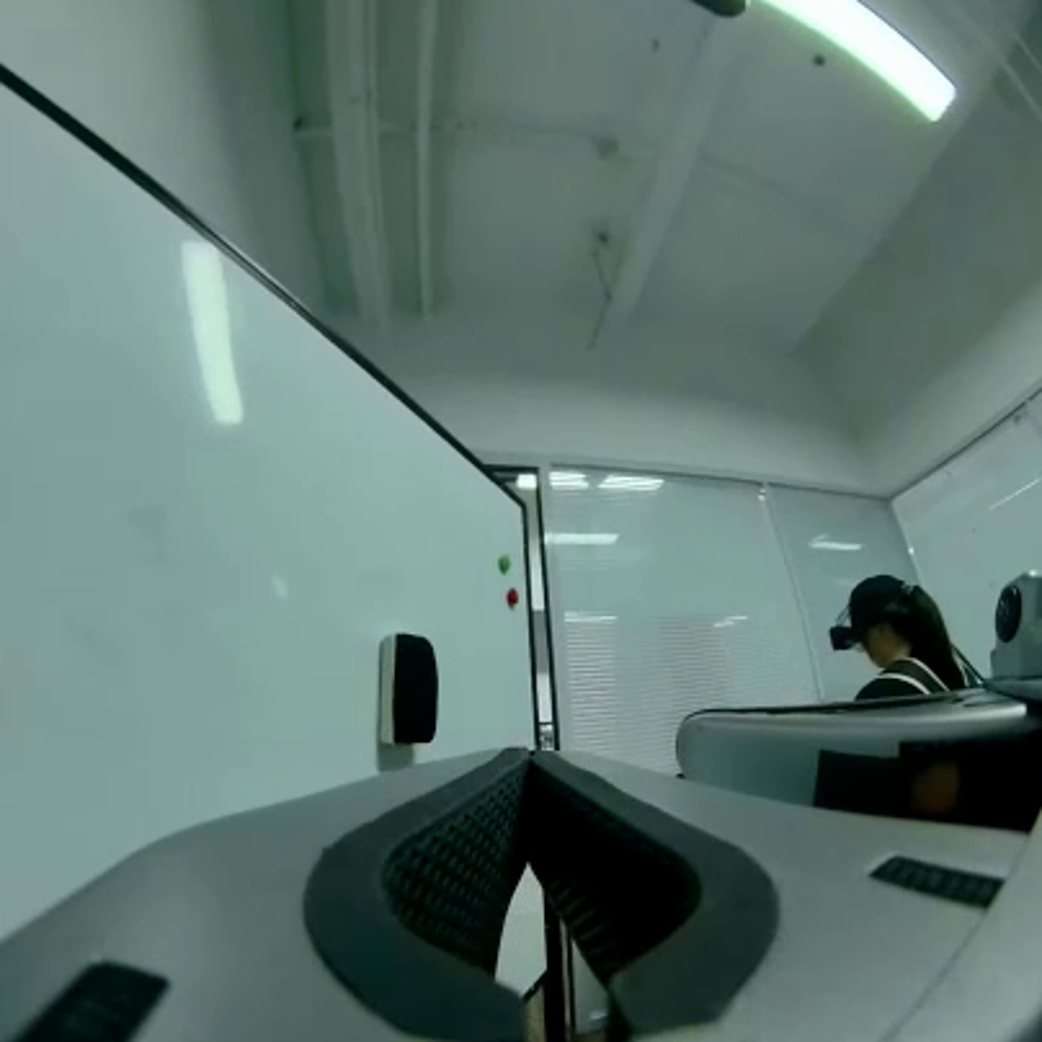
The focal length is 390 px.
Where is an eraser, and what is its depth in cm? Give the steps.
Pixel: (408, 689)
Endpoints: (407, 635), (407, 746)
Apparent size = 746 - 635 = 111 px
Physical size ≈ 11.1 cm
Depth = focal length * physical size / apparent size = 390 * 11.1 / 111 = 39.0 cm
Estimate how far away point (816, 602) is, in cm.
175.9
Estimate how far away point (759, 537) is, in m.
1.846
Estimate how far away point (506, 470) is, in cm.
178.0
